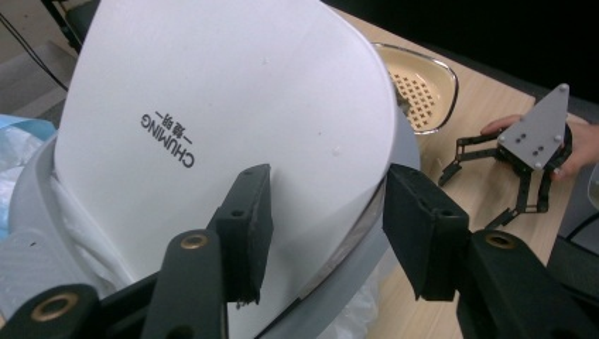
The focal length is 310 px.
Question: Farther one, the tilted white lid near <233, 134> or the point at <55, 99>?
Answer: point at <55, 99>

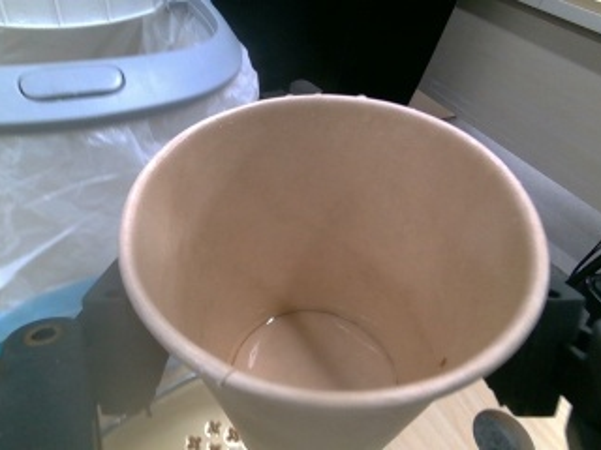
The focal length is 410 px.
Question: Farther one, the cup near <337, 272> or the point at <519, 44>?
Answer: point at <519, 44>

